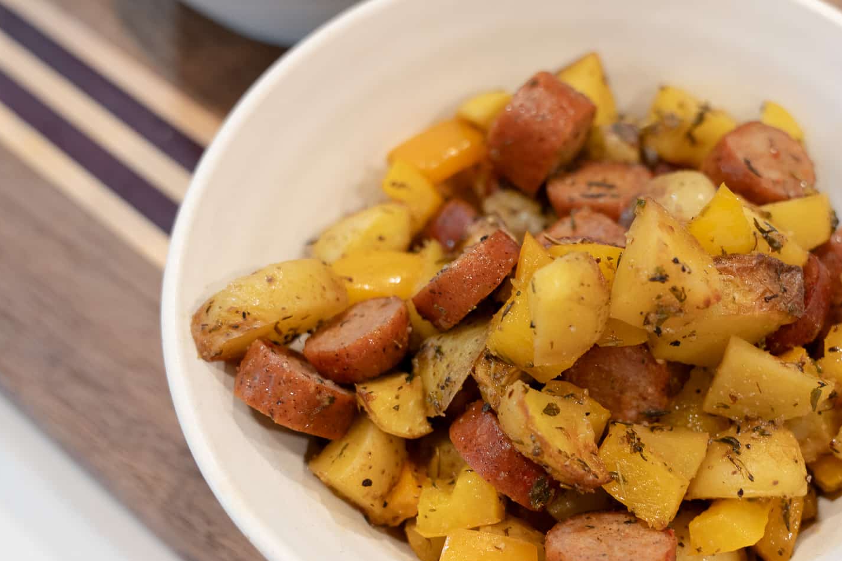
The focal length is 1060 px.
The width across the diced potato chunk at (267,308) works out to 1.6 cm.
The z-distance from the camera to the diced potato chunk at (267,308) is 23.1 cm.
In real life, the diced potato chunk at (267,308) is about 3.4 cm long.
